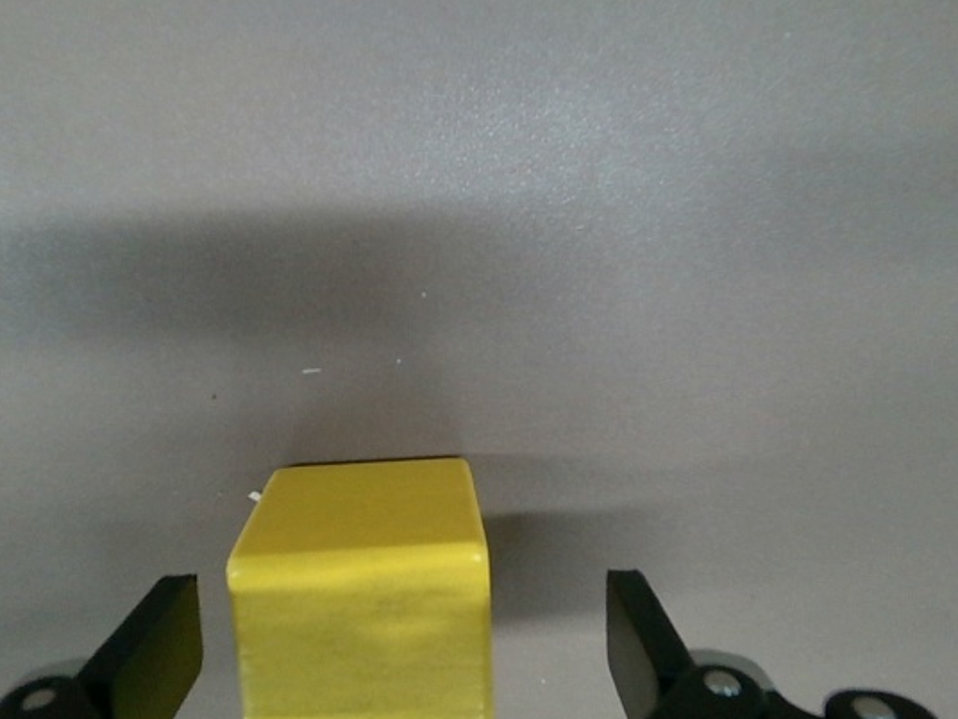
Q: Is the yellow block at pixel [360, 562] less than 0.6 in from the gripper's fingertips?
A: no
